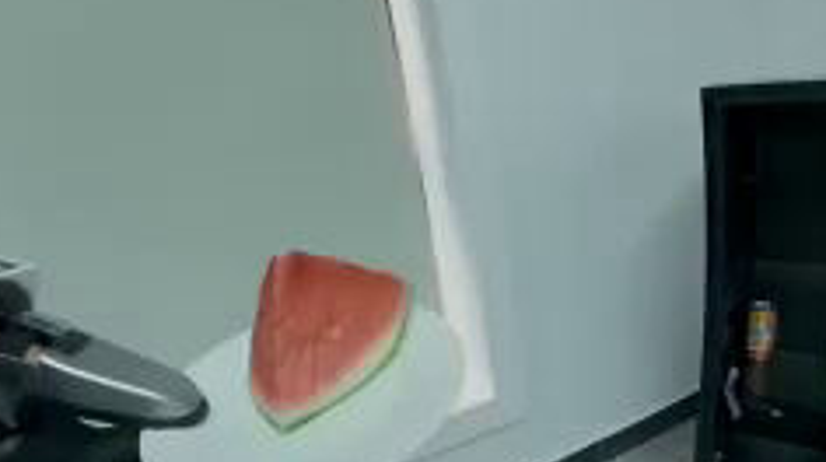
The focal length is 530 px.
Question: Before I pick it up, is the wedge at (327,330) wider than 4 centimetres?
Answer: Yes.

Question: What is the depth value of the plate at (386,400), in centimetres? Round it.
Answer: 21 centimetres.

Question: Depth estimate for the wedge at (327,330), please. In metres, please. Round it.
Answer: 0.23 metres.

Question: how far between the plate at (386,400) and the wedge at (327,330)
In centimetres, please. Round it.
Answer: 4 centimetres.

